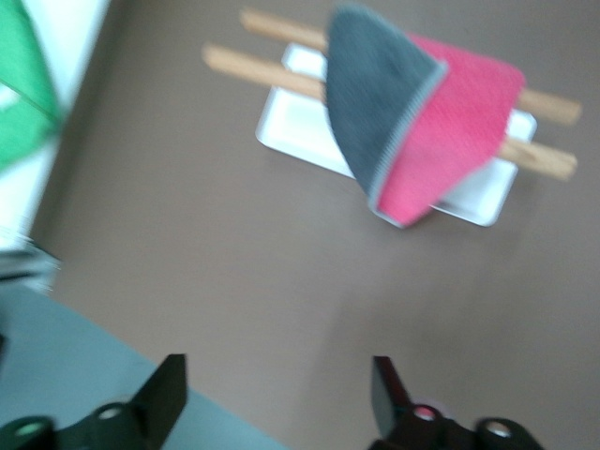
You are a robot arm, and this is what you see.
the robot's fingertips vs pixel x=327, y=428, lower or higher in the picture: higher
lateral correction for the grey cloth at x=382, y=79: right
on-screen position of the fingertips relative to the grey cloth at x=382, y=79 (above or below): below
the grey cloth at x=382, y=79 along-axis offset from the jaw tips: 55 millimeters
